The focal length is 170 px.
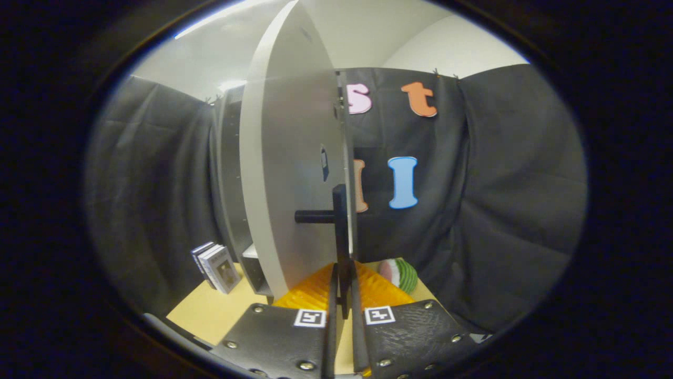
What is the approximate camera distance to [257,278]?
0.52 meters

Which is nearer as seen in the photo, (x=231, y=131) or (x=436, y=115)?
(x=231, y=131)

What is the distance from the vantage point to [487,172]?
24.17 inches

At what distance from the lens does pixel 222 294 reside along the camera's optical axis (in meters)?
0.54

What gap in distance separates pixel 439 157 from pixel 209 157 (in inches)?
53.31

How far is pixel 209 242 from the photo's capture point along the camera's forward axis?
609 mm

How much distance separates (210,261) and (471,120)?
1.48 metres

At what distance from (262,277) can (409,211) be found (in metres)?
0.78

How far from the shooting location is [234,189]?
18.06 inches

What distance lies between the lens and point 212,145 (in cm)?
83.7

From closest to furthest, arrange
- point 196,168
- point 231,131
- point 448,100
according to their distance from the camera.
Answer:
point 231,131 < point 448,100 < point 196,168

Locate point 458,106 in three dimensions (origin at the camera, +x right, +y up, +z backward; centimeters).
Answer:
(64.9, 56.7, -65.5)

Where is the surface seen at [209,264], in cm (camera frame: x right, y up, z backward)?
(-54.3, -32.3, -50.0)

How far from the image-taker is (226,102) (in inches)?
13.49

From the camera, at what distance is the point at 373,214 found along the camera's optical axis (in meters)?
0.86

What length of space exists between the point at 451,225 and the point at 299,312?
3.410ft

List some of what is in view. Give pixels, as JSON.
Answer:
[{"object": "dark door handle", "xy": [340, 231]}, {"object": "shoe cabinet door", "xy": [286, 173]}]

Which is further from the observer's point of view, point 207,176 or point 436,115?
point 207,176
